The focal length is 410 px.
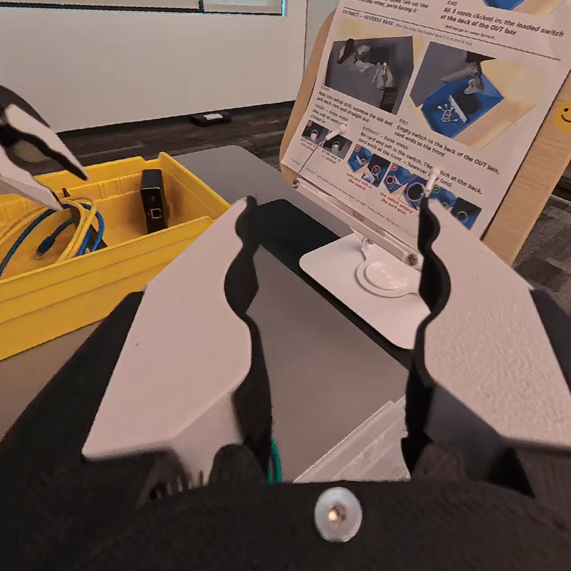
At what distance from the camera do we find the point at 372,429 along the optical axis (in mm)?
308

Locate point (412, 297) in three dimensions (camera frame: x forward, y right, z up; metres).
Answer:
(0.544, 0.183, -0.014)

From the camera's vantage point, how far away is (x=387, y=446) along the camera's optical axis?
1.149ft

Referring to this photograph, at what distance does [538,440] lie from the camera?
0.061m

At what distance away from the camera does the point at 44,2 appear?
237.4cm

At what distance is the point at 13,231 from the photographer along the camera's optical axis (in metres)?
0.579

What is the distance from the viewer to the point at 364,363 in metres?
0.468

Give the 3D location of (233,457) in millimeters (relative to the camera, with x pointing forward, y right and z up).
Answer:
(66, -6, -25)

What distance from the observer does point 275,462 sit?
38.7 centimetres

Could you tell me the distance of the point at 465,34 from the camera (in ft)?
1.091

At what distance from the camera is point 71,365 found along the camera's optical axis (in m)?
0.084

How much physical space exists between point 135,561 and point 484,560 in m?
0.040

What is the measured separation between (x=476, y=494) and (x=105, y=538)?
4.6 cm

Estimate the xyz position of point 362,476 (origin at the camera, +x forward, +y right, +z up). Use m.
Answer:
(0.350, 0.070, -0.153)
